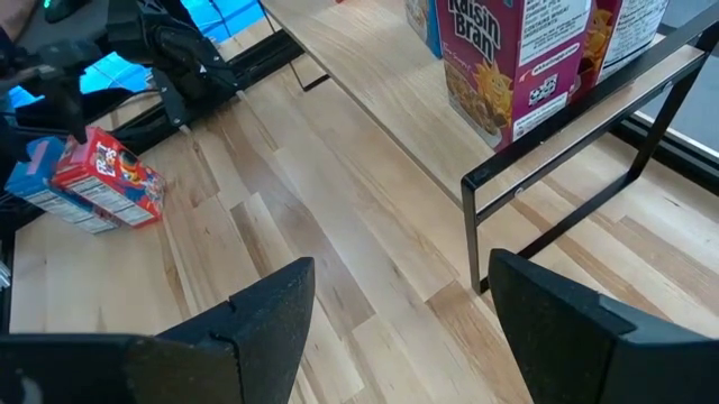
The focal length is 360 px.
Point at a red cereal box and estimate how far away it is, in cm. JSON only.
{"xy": [103, 173], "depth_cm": 42.9}
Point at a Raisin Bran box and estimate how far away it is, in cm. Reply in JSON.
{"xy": [512, 39], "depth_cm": 16.0}
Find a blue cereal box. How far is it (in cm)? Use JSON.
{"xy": [28, 185], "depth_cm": 41.0}
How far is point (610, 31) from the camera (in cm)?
18.7
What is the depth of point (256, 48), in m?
0.64
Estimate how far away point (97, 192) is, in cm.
43.5
